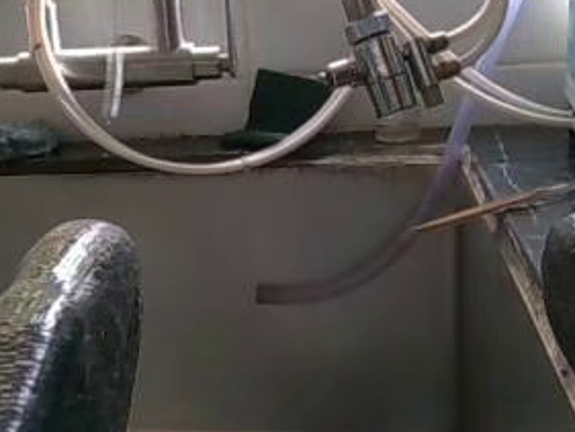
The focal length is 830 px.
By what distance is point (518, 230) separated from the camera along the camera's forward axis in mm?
393

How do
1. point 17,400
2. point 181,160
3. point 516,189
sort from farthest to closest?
point 181,160 → point 516,189 → point 17,400

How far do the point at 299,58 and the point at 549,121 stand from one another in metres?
0.191

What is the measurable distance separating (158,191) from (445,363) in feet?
0.805

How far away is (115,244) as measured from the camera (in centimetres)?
9.5

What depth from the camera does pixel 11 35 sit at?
628 mm

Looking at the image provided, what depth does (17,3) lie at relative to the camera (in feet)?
2.046

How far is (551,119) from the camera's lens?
0.524 metres

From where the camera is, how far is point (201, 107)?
0.627m

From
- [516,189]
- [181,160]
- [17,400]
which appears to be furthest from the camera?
[181,160]

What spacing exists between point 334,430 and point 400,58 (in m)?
0.318

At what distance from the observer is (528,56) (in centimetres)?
57.7

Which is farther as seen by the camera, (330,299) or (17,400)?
(330,299)

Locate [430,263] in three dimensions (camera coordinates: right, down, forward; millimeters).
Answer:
(101, 33, 589)

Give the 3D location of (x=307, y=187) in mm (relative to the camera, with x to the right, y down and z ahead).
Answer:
(14, -21, 590)

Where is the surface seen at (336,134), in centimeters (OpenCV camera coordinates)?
(3.5, -6.1, 60.6)

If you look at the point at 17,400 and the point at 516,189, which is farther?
the point at 516,189

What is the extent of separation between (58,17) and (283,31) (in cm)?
18.2

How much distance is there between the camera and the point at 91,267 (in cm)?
8.5

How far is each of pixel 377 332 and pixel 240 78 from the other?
21.7 cm

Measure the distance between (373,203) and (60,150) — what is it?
0.241m

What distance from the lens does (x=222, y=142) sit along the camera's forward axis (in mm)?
607
